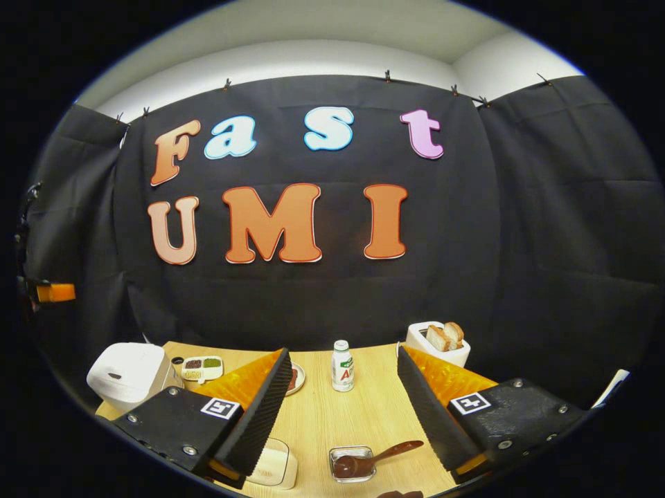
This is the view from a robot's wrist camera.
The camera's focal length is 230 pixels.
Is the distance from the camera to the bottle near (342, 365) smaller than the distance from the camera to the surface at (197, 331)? Yes.
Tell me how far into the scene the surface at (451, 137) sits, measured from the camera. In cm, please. 75.8 cm.
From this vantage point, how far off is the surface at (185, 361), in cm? 57.9 cm.
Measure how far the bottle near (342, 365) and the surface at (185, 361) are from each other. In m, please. 0.589 m.
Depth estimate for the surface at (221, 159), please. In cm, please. 72.9 cm.
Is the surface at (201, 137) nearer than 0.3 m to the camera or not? No.
